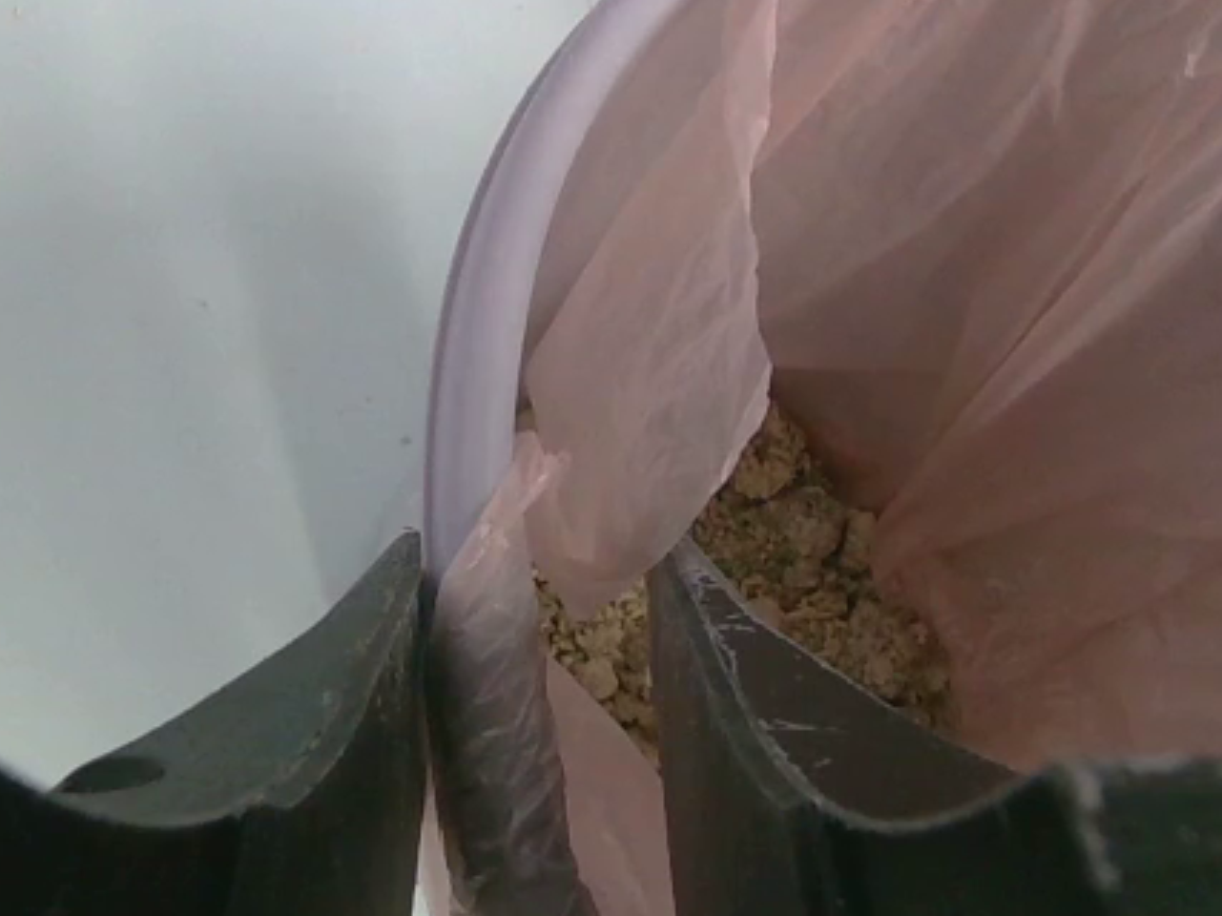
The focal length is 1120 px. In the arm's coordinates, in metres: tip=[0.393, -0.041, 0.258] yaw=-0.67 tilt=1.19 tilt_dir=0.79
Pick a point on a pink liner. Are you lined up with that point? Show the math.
Pink liner: pixel (1066, 284)
Going straight down, the gripper lands at: (545, 540)
Offset right in the picture ≈ 0.101 m
Offset up in the picture ≈ 0.054 m
Picture right, in the arm's axes = (cos(yaw), sin(yaw)) = (cos(-0.67), sin(-0.67)) = (0.784, -0.621)
Picture up, in the arm's axes = (-sin(yaw), cos(yaw)) = (0.621, 0.784)
Move = offset right × picture right + offset up × picture up = 0.101 × (0.784, -0.621) + 0.054 × (0.621, 0.784) = (0.113, -0.020) m
Target = tip + move = (0.393, -0.041) + (0.113, -0.020) = (0.506, -0.061) m
Distance to move = √(0.113² + (-0.020)²) = 0.115 m
Lined up (within 0.02 m)? 0.115 ≥ 0.02, so no
